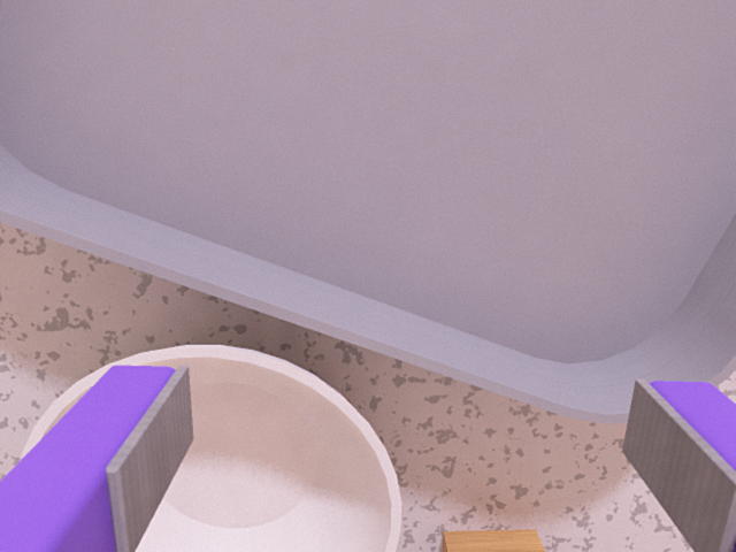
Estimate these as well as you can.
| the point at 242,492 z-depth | 19.5 centimeters |
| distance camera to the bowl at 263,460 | 19.1 centimeters |
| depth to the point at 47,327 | 17.8 centimeters |
